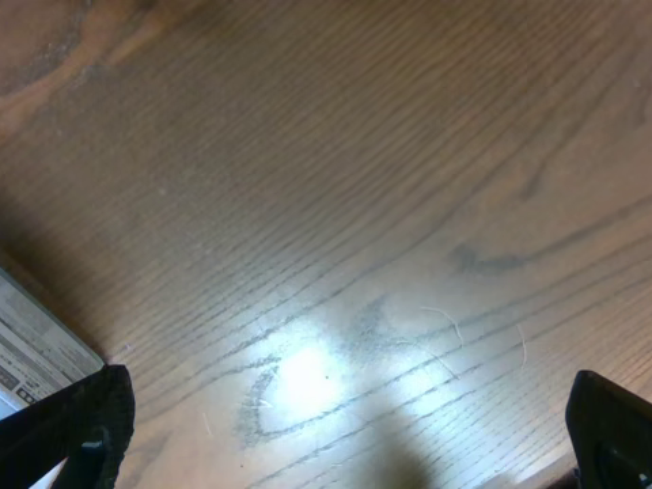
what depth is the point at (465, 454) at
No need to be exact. 29 cm
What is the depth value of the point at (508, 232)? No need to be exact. 25 cm
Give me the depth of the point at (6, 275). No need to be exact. 24 cm
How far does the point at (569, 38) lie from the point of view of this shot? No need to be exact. 22 cm
